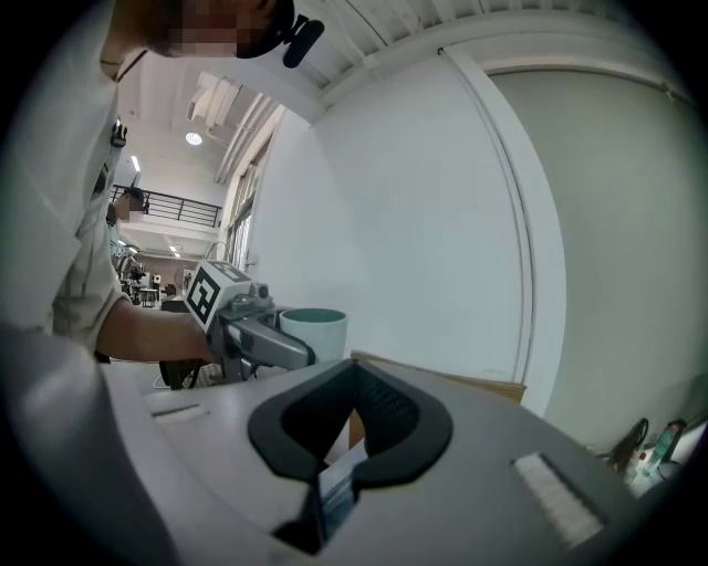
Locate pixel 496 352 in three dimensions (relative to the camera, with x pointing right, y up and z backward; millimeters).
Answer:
(409, -212, -379)

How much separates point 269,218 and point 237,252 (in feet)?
8.30

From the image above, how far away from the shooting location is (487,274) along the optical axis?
1.385 feet

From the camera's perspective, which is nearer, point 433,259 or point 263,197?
point 433,259

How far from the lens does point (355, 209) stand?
74.8 cm

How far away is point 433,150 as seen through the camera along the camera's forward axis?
0.53m

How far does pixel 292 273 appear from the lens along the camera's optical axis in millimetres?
1046

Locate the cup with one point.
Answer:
(312, 322)

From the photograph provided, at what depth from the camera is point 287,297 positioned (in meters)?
1.07

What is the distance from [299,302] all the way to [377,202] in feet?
2.30

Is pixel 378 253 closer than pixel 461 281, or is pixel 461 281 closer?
pixel 461 281

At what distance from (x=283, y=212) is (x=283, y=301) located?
2.306 feet

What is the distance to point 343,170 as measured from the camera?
82.7cm

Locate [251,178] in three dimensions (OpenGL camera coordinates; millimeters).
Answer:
(-2876, 2799, -3805)

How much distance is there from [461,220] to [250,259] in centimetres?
184.9

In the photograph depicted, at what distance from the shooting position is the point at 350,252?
74.8 centimetres

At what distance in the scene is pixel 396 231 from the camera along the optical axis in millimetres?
615

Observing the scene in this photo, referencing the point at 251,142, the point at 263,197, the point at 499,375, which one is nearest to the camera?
the point at 499,375
